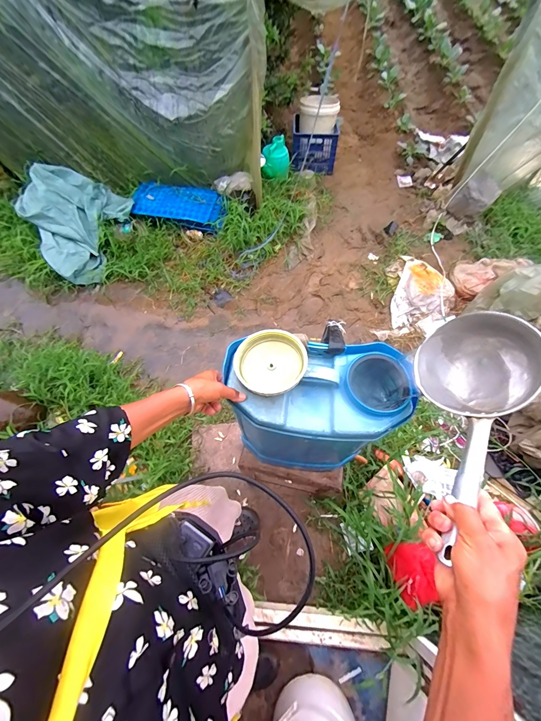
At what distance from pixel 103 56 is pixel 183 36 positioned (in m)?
0.415

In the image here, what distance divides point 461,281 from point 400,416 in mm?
2033

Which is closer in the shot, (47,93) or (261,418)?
(261,418)

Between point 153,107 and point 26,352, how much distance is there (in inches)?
62.17

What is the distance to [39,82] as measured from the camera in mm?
1746

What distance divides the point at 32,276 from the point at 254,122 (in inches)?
68.48

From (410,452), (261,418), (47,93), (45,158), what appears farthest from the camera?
(45,158)

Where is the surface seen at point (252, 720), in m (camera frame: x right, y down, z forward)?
(-0.065, 1.328, 1.096)

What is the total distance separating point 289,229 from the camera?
7.168 ft

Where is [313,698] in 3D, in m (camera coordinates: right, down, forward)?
(0.155, 1.206, 1.061)

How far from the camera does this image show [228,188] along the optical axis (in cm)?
214.3

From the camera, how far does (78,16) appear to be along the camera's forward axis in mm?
1427

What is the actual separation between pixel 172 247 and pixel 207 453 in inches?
59.21

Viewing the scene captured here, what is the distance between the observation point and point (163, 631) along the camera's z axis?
0.898ft

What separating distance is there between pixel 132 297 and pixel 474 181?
2491 mm

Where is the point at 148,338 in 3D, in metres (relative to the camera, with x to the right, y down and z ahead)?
(-0.768, -0.140, 1.880)

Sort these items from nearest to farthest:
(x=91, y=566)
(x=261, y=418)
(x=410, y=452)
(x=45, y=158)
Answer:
(x=91, y=566) → (x=261, y=418) → (x=410, y=452) → (x=45, y=158)

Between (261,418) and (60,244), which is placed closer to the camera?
(261,418)

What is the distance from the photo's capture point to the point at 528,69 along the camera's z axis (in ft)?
5.439

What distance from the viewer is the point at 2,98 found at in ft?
5.811

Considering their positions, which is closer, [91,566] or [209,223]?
[91,566]

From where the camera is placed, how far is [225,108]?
5.656 ft

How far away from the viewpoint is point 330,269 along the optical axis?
86.07 inches
